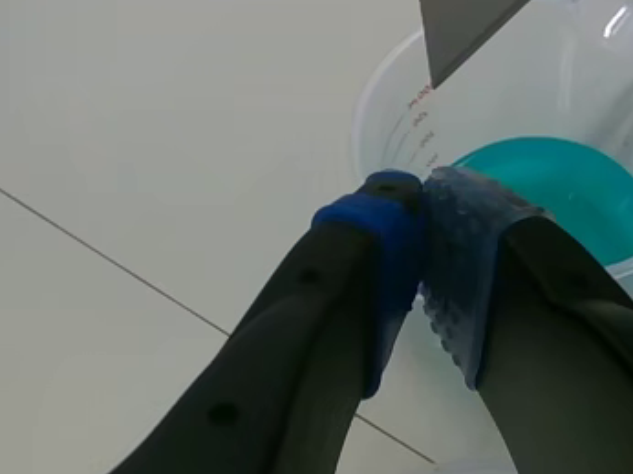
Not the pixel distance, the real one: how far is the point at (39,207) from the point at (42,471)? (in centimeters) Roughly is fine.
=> 12
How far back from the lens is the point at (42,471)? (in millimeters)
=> 272
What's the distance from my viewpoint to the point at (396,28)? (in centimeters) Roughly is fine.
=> 33
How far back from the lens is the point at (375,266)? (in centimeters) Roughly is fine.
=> 10
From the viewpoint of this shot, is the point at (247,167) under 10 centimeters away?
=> No
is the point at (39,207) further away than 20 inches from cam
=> No
